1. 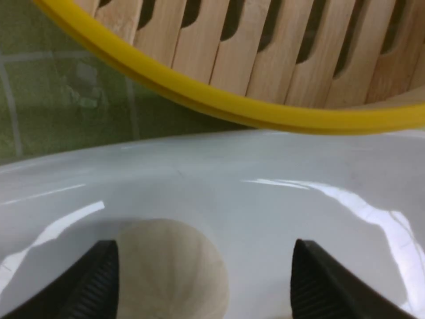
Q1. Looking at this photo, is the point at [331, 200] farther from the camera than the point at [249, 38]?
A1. yes

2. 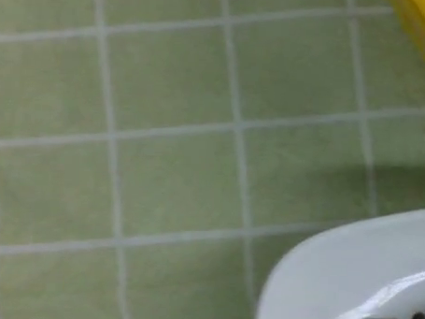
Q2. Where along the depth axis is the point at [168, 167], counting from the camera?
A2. ~32.7cm

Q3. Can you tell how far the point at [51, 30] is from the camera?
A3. ~33.9cm

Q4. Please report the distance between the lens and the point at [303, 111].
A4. ~31.7cm

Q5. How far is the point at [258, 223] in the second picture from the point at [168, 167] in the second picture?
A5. ~4.0cm

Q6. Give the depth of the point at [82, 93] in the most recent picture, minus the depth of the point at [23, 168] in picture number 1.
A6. 19.8cm

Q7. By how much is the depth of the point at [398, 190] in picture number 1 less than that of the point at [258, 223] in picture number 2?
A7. 13.7cm

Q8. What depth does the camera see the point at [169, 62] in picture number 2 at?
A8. ~32.9cm

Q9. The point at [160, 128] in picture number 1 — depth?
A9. ~16.6cm

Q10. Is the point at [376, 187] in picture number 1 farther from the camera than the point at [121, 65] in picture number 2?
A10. no

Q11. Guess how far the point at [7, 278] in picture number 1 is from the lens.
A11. ~16.2cm

